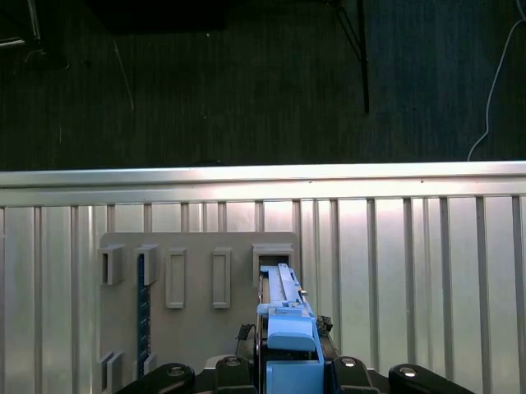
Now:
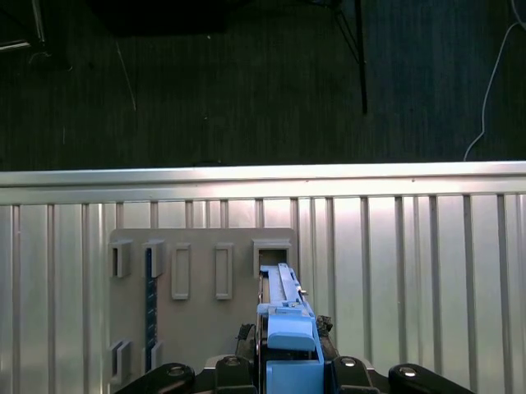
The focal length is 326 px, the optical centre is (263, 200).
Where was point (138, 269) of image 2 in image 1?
[130, 276]
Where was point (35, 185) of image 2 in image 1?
[21, 186]
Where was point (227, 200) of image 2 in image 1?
[225, 202]
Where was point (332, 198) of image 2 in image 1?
[337, 200]
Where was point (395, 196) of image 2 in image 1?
[404, 198]
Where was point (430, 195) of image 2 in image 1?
[440, 197]
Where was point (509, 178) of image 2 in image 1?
[525, 179]
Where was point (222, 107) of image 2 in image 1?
[221, 106]
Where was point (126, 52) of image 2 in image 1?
[124, 50]
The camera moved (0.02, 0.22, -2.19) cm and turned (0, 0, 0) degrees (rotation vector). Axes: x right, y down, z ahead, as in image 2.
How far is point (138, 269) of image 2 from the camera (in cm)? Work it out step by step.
Same point in image 1: (130, 276)
Lens distortion: small
Without the rotation = (130, 276) rotated by (0, 0, 0) degrees = (130, 276)
Shift in x = 130 − 138 = -8 px, too small to triangulate
Depth ≈ 35.7 cm
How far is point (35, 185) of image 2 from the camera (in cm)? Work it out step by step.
Same point in image 1: (21, 186)
Lens distortion: small
Without the rotation = (21, 186) rotated by (0, 0, 0) degrees = (21, 186)
Shift in x = 21 − 35 = -14 px
Pixels from centre = 21 − 263 = -242 px
Depth = (focal length × move right − pixels from centre × move ahead) ÷ shift = (326 × 0.02 − (-242) × (-2.19)) ÷ (-14) = (6.52 − 529.98) ÷ (-14) = -523.46 ÷ (-14) = 37.4 cm
